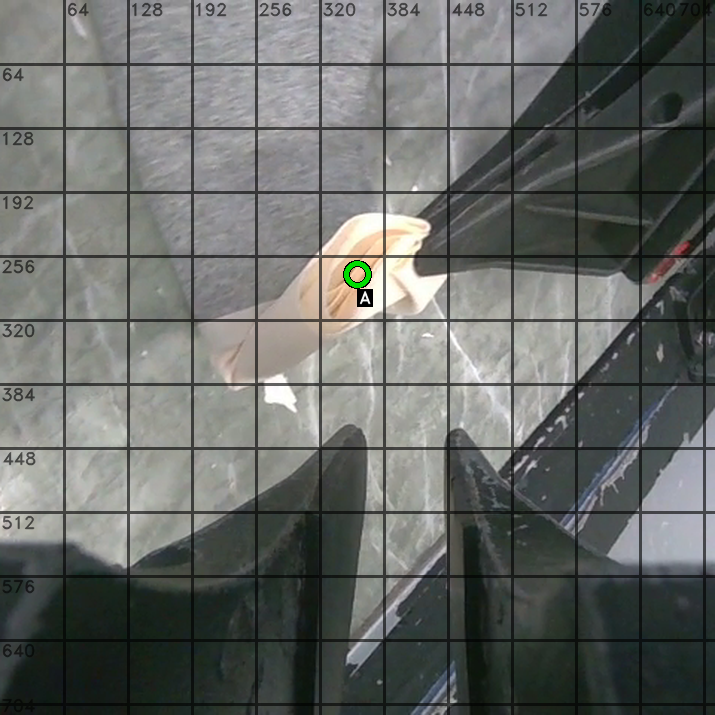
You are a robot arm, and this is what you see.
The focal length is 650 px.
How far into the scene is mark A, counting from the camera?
7.0 in
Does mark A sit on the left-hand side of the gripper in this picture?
yes
